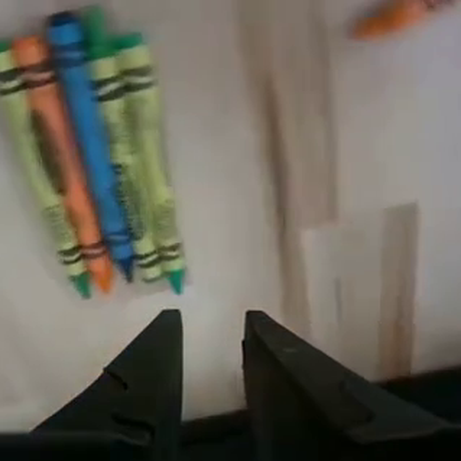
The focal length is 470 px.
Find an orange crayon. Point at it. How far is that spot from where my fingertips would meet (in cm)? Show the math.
Where the fingertips would meet: at (221, 339), depth ≈ 10.9 cm
Orange crayon: at (29, 48), depth ≈ 13.1 cm
Ahead = object depth - fingertip depth = 13.1 - 10.9 = 2.2 cm
Right of the fingertips ≈ -5.2 cm
Down from the fingertips ≈ -7.7 cm
Straight-line distance = sqrt(ahead^2 + right^2 + down^2) = sqrt(2.2^2 + (-5.2)^2 + (-7.7)^2) = 9.5 cm
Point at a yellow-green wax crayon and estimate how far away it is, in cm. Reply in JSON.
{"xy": [100, 51], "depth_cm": 13.3}
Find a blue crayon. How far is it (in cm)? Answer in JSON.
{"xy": [65, 33], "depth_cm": 12.9}
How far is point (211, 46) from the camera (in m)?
0.138
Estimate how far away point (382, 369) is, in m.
0.216
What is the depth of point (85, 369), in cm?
21.1
